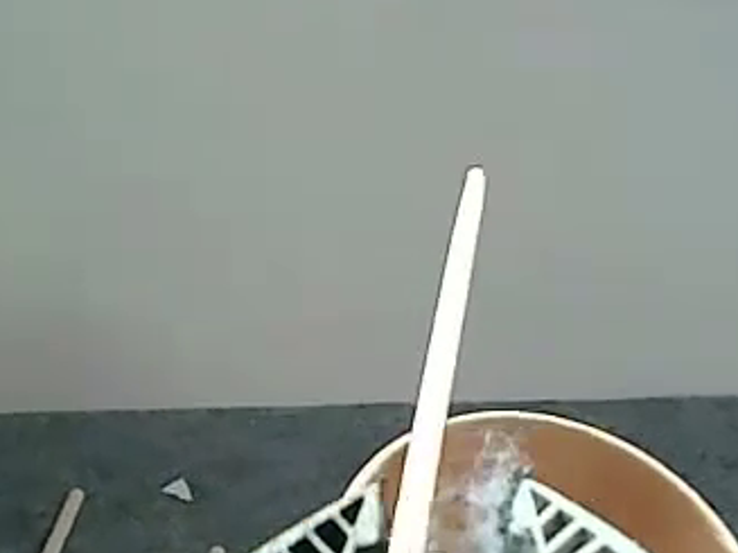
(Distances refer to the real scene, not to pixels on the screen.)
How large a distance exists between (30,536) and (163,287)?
10.4 cm

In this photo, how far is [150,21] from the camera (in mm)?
341

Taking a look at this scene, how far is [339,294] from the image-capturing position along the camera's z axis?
419mm

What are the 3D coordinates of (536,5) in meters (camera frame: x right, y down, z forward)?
(0.058, -0.093, 0.358)

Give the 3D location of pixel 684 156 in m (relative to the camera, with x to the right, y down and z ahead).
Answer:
(0.127, -0.048, 0.408)

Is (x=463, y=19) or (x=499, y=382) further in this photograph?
(x=499, y=382)

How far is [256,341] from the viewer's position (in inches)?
16.79

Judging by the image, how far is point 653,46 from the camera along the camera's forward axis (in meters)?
0.375

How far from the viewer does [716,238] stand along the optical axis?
436 millimetres

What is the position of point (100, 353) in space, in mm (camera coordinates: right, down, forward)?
(-107, 31, 415)

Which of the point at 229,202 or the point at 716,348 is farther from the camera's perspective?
the point at 716,348

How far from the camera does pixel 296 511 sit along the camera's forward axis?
0.402 meters

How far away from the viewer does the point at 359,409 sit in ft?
1.494

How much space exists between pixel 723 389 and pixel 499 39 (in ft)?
0.760

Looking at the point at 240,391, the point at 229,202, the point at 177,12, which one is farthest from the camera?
the point at 240,391

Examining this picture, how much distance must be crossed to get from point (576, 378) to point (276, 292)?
0.502 feet

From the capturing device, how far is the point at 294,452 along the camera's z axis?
0.428 meters

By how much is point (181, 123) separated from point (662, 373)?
10.10 inches

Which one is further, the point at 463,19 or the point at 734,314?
the point at 734,314

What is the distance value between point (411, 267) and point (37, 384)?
6.20 inches

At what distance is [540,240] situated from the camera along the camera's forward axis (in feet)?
1.381

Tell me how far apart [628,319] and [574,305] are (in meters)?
0.030

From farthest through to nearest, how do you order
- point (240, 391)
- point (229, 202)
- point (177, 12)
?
point (240, 391)
point (229, 202)
point (177, 12)
